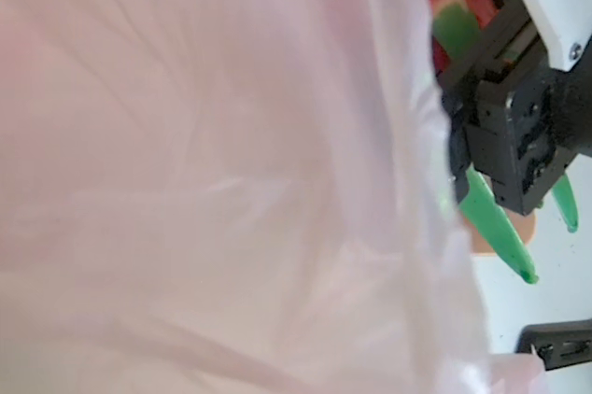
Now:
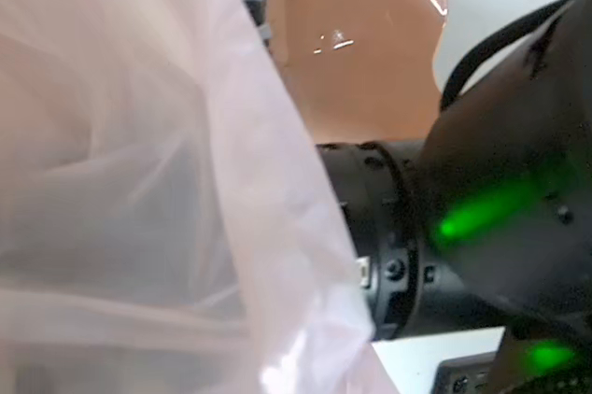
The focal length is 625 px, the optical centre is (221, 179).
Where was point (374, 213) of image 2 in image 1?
moved
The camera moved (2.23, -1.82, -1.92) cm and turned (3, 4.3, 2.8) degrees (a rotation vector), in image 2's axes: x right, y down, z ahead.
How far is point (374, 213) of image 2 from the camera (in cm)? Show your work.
In image 1: it moved, so can't triangulate
Estimated depth ≈ 16.0 cm
